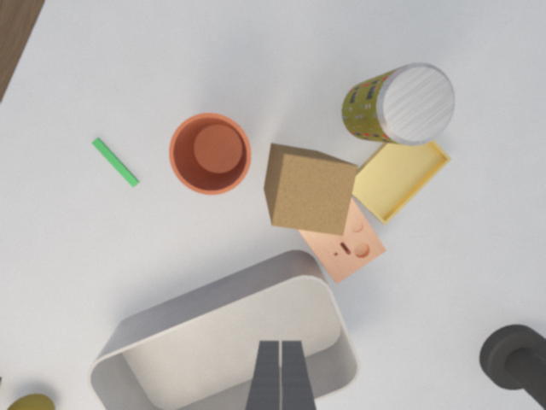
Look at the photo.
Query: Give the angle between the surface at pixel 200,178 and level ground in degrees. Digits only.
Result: 86
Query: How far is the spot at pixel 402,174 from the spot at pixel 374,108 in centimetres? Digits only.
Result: 15.0
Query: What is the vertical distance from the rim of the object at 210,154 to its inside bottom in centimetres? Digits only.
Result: 8.1
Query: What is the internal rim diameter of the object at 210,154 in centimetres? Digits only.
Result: 6.6
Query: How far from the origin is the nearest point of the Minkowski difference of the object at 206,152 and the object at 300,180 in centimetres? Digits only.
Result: 2.1
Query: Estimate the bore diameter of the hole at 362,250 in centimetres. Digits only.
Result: 1.8
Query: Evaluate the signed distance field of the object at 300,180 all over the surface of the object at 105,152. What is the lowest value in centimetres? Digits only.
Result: 14.2
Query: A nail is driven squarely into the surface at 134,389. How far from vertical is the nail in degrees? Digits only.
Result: 90
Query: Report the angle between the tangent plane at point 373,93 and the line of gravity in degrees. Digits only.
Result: 0
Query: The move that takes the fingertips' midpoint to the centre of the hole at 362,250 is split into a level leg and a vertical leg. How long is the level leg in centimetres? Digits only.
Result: 13.5
